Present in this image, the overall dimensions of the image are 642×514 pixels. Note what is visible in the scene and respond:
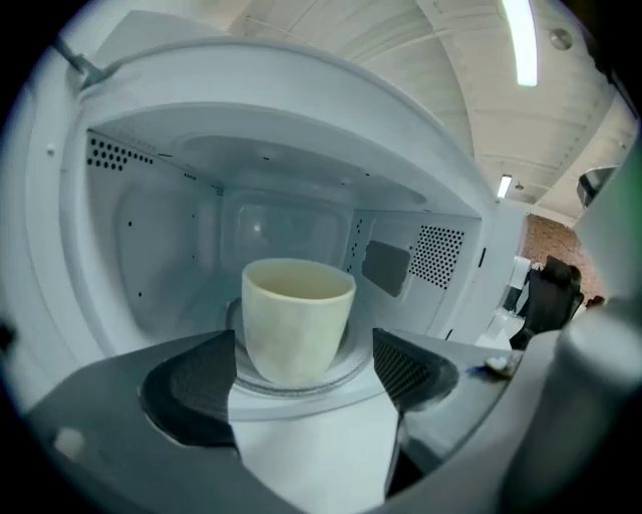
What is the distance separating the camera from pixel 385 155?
0.349 feet

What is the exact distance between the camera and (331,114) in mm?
79

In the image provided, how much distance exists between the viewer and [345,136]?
92 mm

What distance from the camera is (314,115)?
0.077m
